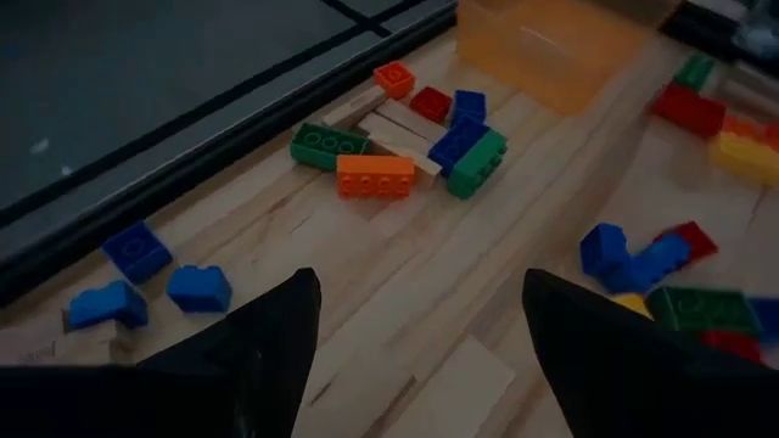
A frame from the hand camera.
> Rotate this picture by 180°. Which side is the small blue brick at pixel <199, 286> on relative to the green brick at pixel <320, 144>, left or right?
right
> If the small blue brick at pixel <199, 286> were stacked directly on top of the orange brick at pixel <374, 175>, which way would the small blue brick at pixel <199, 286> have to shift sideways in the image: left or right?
right
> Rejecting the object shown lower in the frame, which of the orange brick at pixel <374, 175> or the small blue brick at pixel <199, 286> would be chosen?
the orange brick
